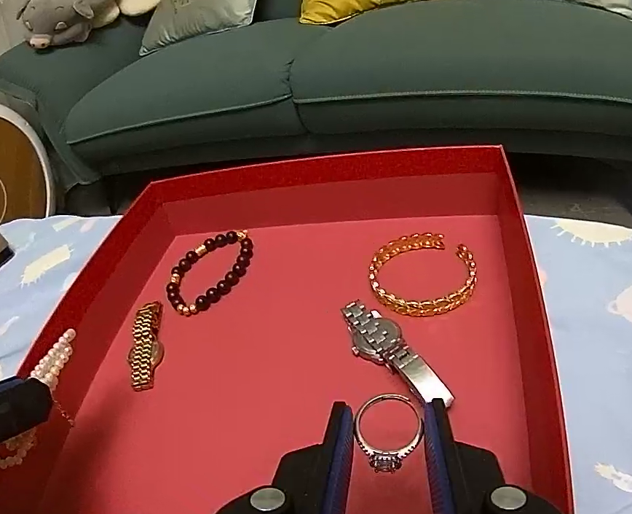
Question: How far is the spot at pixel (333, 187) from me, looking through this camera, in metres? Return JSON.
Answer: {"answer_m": 0.276}

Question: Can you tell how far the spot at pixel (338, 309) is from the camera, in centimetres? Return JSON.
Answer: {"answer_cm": 23.4}

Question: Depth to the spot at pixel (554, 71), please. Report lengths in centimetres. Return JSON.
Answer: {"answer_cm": 59.4}

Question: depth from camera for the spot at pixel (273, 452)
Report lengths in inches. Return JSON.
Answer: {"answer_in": 7.0}

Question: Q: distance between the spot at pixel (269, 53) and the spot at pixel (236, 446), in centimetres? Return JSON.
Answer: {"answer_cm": 82.4}

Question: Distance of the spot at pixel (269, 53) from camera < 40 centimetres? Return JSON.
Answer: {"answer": false}

